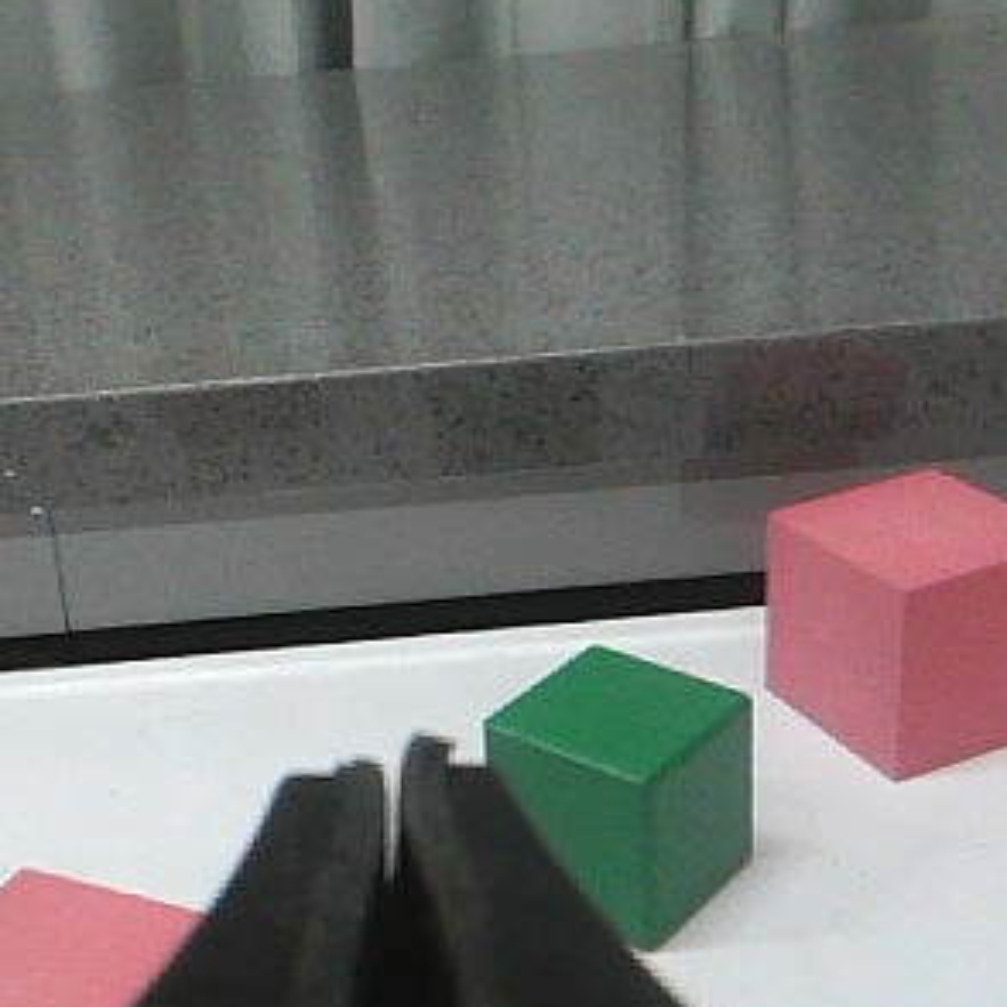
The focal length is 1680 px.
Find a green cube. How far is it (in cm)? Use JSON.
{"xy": [625, 751], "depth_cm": 39.7}
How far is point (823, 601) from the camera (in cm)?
47.4
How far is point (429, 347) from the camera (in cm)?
54.1
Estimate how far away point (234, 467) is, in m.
0.536
